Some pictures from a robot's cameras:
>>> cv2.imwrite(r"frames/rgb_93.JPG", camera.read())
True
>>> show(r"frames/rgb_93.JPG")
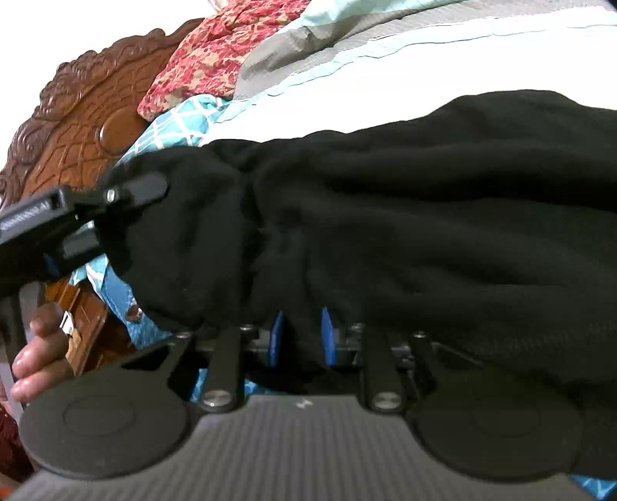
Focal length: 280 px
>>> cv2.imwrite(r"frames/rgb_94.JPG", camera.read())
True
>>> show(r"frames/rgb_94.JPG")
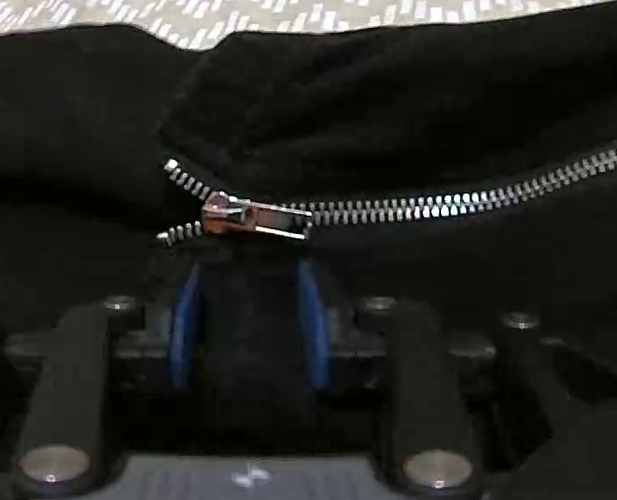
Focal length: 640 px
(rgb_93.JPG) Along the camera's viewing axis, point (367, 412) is 51 mm out.
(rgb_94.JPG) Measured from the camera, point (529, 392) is 76 mm away.
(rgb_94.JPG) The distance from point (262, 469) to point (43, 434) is 23 mm.
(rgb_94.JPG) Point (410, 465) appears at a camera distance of 62 mm.
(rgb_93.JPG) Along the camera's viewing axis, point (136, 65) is 812 mm out.
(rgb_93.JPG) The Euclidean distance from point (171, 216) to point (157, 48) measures 1200 mm.
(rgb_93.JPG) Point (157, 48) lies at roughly 869 mm from the camera.
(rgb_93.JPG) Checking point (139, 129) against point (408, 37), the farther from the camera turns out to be point (139, 129).
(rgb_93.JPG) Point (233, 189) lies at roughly 160 mm from the camera.
